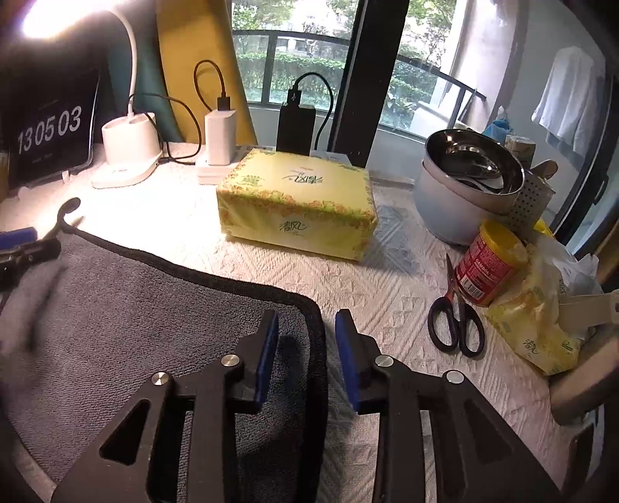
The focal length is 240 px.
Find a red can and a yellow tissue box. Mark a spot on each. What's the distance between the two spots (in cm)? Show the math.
Red can: at (489, 261), depth ≈ 15.8 cm
Yellow tissue box: at (295, 203), depth ≈ 16.5 cm
Gap across the image ≈ 16.8 cm
Depth gap = 16.5 - 15.8 = 0.7 cm
Total distance = √(gap across the image² + depth gap²) = √(16.8² + 0.7²) = 16.8 cm
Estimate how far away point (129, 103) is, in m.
0.215
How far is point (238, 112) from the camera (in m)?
0.259
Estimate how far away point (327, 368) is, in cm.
13.1
